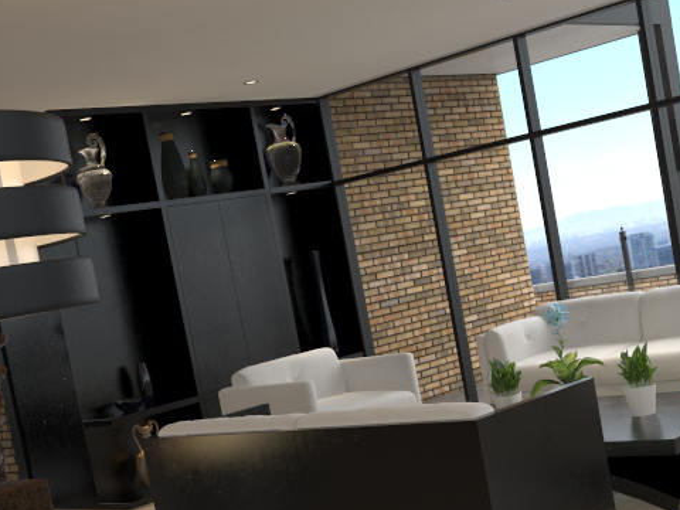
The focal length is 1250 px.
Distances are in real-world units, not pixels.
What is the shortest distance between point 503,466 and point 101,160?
528 centimetres

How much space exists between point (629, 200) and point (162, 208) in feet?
10.7

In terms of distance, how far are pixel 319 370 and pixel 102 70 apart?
235 centimetres

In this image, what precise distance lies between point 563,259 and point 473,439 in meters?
4.58

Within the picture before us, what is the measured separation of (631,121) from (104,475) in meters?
4.36

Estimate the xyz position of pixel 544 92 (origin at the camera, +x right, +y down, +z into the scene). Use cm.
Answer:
(144, -113, 890)

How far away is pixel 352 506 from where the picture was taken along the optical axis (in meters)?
5.01

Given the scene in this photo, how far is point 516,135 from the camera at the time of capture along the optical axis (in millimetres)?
9100

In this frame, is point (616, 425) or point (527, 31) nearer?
point (616, 425)

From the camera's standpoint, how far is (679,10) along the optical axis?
8146 mm

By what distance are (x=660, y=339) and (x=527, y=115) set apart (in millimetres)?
1940

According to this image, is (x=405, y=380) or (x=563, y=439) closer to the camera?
(x=563, y=439)

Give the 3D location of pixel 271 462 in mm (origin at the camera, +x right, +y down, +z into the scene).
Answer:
(-295, 891, 5313)

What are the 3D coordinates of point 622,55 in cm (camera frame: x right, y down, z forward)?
(188, -131, 845)

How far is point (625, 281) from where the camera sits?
28.3 ft

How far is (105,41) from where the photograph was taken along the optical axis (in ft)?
21.7

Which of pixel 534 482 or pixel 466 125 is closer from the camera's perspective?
pixel 534 482

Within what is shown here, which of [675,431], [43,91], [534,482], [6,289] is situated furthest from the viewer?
[43,91]

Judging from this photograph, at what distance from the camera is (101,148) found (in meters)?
8.92

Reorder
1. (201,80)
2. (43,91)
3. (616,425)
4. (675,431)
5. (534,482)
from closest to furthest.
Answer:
(534,482) → (675,431) → (616,425) → (43,91) → (201,80)

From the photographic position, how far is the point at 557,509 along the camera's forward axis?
15.8 ft

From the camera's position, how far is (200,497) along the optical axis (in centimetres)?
567

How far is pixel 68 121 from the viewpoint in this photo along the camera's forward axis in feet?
28.8
